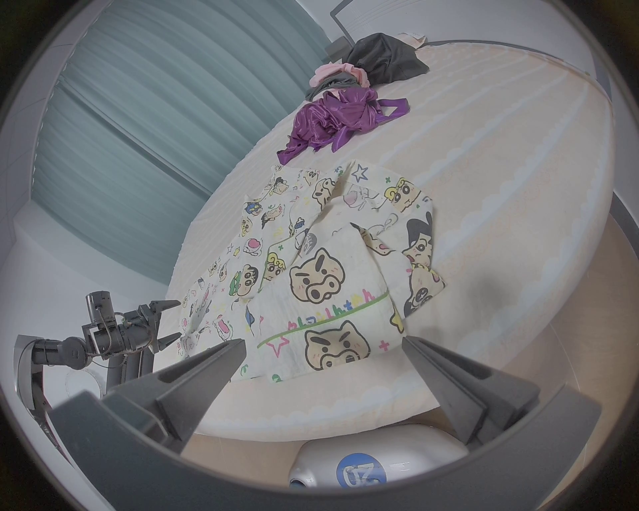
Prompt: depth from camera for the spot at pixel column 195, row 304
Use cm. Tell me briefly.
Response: Around 41.0 centimeters.

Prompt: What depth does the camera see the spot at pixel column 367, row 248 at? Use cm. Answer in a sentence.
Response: I'd say 13.5 centimeters.

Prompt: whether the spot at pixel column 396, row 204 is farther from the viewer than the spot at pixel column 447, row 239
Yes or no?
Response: Yes.

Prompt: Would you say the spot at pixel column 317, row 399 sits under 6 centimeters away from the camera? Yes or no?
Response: No.

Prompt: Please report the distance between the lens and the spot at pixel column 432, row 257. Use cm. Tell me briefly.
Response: Estimated at 13.0 centimeters.

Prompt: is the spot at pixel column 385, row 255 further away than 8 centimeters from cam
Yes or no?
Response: Yes.

